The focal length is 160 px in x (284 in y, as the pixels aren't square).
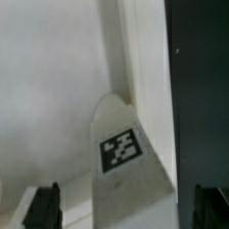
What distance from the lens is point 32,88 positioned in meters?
0.132

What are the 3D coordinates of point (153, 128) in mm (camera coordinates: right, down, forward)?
(29, 7, 124)

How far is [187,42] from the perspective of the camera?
14.8 centimetres

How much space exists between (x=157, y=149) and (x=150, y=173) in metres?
0.062

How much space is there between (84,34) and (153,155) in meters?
0.086

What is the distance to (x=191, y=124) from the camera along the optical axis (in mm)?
163

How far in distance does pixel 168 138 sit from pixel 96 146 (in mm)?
61

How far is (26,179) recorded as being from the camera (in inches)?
5.63

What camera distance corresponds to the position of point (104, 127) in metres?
0.108

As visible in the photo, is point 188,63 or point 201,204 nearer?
point 201,204

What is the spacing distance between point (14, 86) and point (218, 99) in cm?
18.7

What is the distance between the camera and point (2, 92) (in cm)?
12.9

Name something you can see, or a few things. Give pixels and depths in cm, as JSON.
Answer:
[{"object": "leg", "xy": [121, 148], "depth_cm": 8.6}]

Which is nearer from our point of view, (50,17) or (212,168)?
(50,17)

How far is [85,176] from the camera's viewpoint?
14.5 cm

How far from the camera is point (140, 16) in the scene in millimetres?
109

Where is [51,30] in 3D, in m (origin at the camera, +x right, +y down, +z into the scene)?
(-0.051, -0.037, 0.128)

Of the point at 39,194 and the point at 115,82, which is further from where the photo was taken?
the point at 115,82
